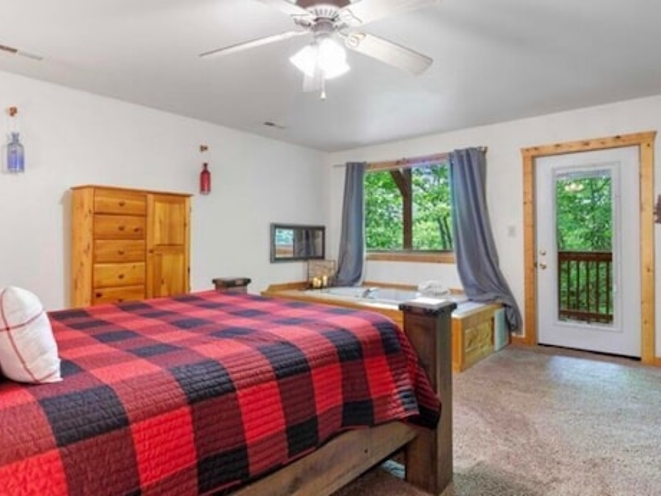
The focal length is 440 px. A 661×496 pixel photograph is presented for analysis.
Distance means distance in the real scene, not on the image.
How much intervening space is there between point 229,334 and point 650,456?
2145 millimetres

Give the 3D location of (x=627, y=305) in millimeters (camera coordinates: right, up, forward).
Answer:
(2613, -506, 3926)

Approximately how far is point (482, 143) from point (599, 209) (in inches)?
50.9

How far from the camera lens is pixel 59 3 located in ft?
7.42

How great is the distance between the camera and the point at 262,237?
5.12 metres

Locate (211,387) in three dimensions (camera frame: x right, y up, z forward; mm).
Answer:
(-327, -384, 1220)

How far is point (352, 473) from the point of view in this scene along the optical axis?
5.41 feet

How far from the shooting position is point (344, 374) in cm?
159

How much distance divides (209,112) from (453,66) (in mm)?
2261

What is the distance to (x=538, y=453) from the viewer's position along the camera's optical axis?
2.25m

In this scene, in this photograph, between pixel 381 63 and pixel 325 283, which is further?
pixel 325 283

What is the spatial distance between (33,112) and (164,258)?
4.67ft

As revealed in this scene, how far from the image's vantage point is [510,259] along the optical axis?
451 centimetres

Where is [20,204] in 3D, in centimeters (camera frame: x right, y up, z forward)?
(-228, 32, 325)

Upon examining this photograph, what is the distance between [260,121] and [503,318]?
310 centimetres

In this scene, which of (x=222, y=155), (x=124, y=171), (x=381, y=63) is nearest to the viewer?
(x=381, y=63)

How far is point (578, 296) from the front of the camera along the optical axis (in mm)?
4192

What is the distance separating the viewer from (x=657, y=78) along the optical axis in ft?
10.9

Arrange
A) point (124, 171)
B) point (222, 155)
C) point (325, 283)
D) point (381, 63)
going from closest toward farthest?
point (381, 63) < point (124, 171) < point (222, 155) < point (325, 283)

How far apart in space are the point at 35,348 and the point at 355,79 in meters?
2.81

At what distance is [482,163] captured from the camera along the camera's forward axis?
461cm

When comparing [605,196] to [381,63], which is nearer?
[381,63]
